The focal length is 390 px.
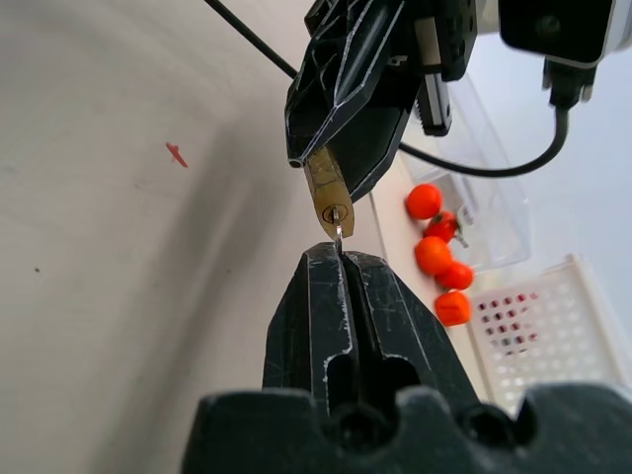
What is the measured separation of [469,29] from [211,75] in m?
0.16

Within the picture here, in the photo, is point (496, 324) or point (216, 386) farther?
point (496, 324)

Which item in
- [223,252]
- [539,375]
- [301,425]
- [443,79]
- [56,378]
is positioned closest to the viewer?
[301,425]

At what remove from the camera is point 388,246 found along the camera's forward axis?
365 mm

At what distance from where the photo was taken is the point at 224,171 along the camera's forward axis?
0.22m

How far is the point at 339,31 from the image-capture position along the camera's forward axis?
0.12 meters

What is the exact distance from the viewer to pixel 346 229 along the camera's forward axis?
4.28 inches

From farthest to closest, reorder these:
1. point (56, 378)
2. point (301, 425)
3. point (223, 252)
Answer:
point (223, 252)
point (56, 378)
point (301, 425)

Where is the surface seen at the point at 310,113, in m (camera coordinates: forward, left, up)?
(0.104, 0.001, 0.033)

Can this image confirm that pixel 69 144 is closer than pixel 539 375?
Yes

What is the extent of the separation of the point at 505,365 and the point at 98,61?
0.45 m

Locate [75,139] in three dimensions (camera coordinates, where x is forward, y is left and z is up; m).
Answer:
(0.157, 0.098, 0.039)

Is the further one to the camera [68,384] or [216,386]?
[216,386]

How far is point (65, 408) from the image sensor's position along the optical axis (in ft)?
0.40

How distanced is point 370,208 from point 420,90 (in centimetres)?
21.3

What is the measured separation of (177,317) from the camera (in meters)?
0.17

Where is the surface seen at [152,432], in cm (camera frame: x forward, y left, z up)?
(14.1, 6.0, -7.3)

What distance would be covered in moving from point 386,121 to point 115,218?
0.12 m

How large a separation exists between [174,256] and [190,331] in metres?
0.03

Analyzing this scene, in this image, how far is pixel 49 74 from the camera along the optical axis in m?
0.16

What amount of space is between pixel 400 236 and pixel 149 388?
297 millimetres

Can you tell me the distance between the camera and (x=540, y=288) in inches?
16.22

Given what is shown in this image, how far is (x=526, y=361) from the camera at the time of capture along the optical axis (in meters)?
0.41
